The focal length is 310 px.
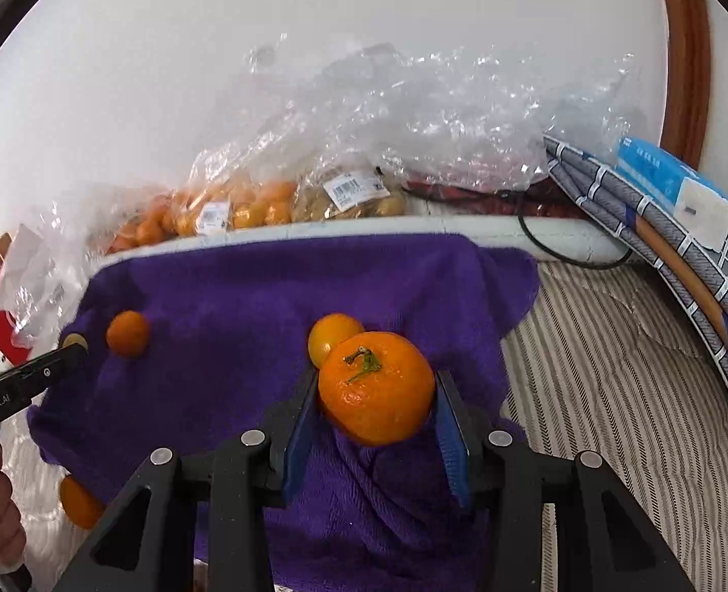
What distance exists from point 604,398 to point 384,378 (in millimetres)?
146

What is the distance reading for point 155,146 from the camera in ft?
1.12

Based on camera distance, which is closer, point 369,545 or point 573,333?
point 369,545

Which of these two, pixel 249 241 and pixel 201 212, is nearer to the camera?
pixel 249 241

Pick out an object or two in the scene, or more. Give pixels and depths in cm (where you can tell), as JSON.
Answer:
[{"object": "small yellow-orange fruit", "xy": [331, 337]}, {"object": "large orange mandarin", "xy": [377, 388], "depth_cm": 9.7}, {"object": "blue box", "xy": [676, 191]}, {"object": "towel", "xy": [228, 299], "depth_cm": 23.8}]

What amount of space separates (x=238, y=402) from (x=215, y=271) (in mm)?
123

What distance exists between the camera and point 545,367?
0.16 meters

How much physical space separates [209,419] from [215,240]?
0.15 m

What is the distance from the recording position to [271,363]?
188 millimetres

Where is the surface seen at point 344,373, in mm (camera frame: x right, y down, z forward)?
(-6, 25, 101)

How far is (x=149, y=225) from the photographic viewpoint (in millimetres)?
334

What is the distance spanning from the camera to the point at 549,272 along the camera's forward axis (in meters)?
0.22

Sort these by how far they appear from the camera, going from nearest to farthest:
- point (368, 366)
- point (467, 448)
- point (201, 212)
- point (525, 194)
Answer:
1. point (467, 448)
2. point (368, 366)
3. point (525, 194)
4. point (201, 212)

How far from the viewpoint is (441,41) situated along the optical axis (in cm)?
25.8

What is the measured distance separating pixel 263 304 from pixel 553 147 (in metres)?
0.27

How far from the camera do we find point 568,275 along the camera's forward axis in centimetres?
21.4

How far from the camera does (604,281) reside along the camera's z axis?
7.98 inches

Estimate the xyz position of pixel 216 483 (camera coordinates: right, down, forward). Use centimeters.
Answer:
(-3.3, 4.2, 5.6)
